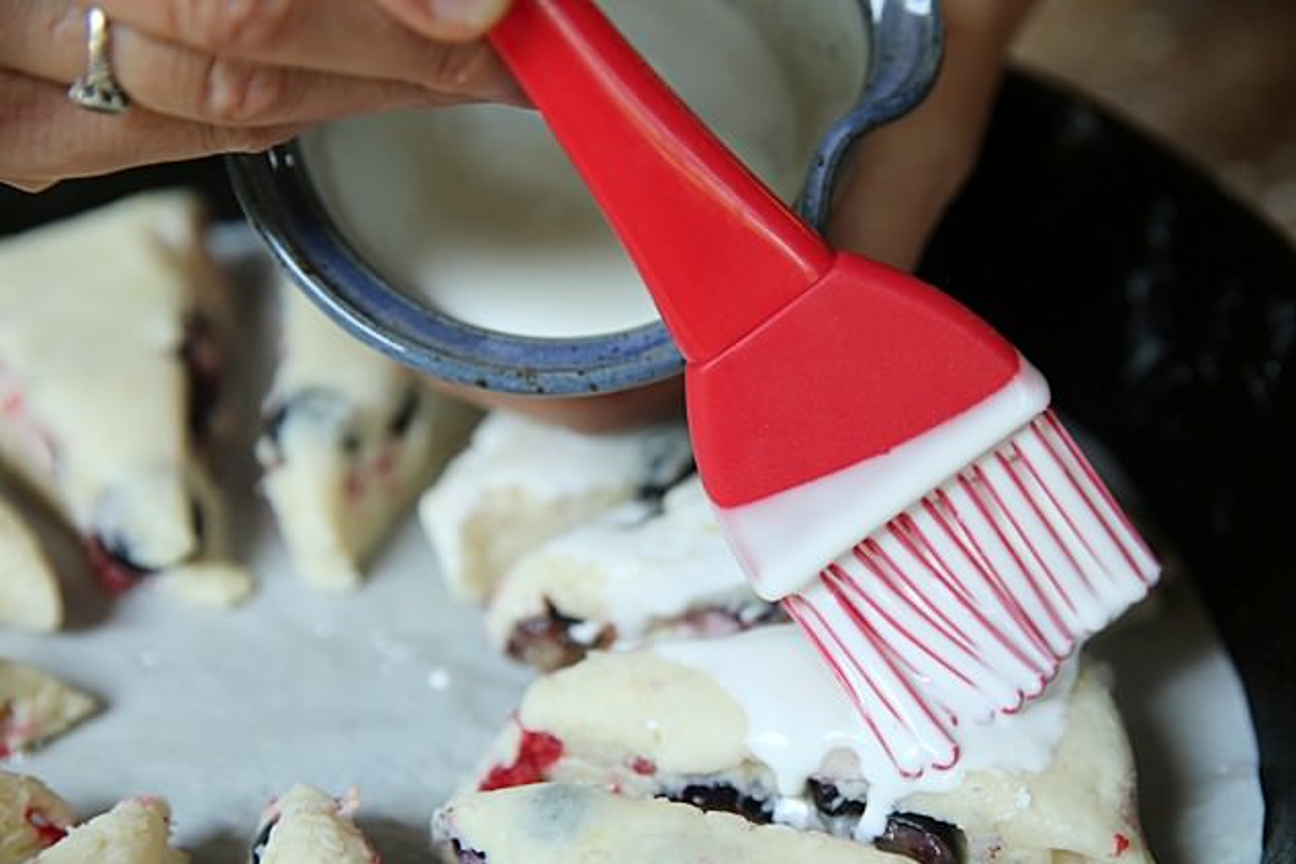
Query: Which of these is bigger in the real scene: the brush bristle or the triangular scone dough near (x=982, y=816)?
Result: the triangular scone dough
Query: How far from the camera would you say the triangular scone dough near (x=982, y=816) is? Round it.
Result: 14 inches
